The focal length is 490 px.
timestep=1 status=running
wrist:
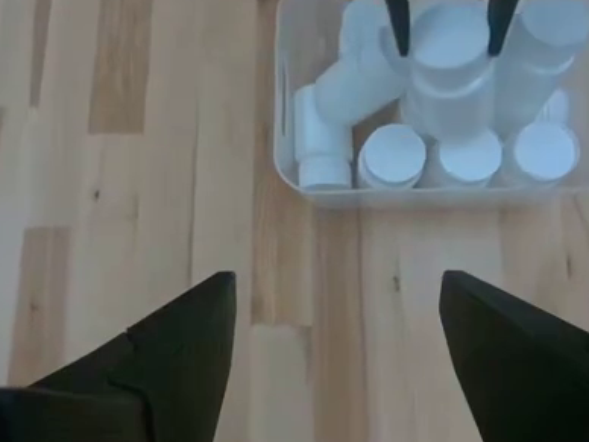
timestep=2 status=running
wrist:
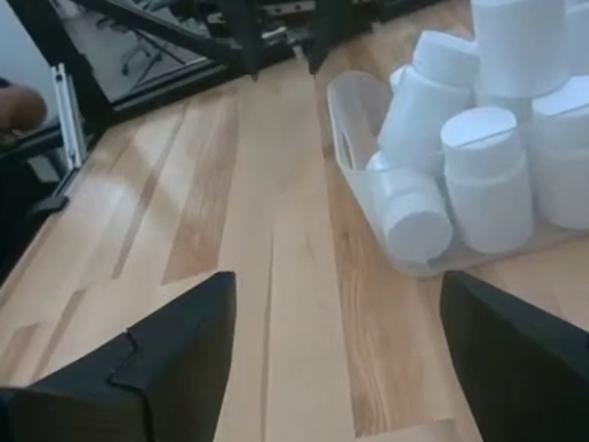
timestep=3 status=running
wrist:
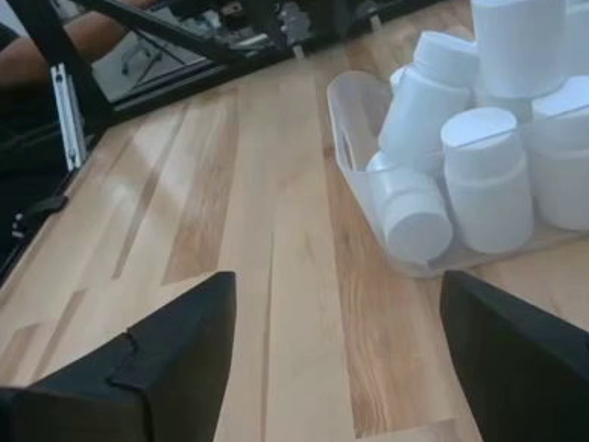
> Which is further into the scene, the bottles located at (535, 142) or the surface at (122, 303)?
The surface at (122, 303).
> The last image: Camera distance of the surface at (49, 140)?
0.727 m.
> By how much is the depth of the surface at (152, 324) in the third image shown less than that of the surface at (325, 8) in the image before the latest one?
0.360 m.
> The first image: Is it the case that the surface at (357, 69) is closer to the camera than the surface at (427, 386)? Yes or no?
Yes.
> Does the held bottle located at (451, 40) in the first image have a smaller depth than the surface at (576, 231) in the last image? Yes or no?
Yes.
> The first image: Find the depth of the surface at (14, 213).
0.379 m.
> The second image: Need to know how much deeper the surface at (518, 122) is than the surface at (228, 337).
0.152 m.
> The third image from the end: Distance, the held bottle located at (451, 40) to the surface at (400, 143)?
0.076 m.
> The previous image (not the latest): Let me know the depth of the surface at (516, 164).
0.233 m.
